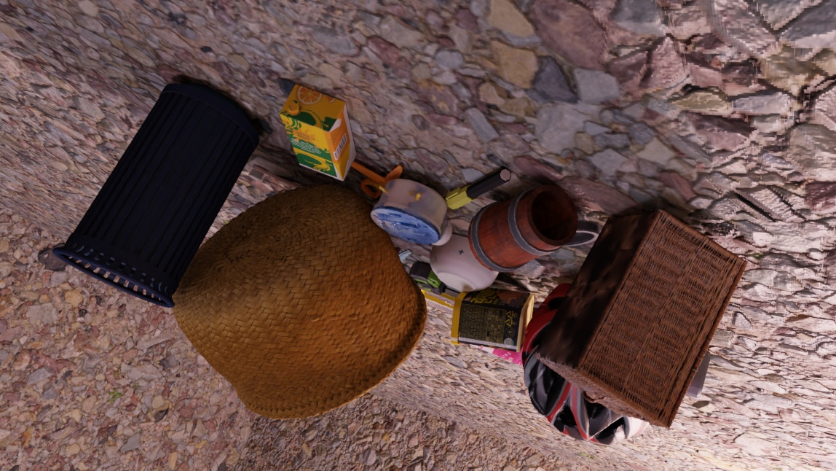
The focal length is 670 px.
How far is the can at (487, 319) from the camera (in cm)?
100.4
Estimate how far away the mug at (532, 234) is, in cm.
74.5
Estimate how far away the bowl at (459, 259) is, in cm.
96.9
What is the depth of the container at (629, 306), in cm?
67.5
